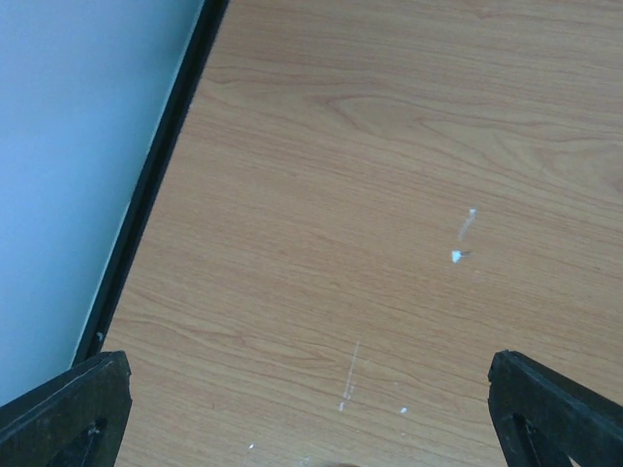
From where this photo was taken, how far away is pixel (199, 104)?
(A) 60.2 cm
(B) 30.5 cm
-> (B)
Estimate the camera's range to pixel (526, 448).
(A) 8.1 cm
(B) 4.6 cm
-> (A)
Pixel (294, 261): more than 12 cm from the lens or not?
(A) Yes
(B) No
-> (A)
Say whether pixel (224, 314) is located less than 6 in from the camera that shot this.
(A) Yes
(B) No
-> (B)
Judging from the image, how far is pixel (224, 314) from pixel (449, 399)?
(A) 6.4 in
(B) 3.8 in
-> (A)
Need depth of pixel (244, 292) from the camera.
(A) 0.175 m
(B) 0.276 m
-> (B)
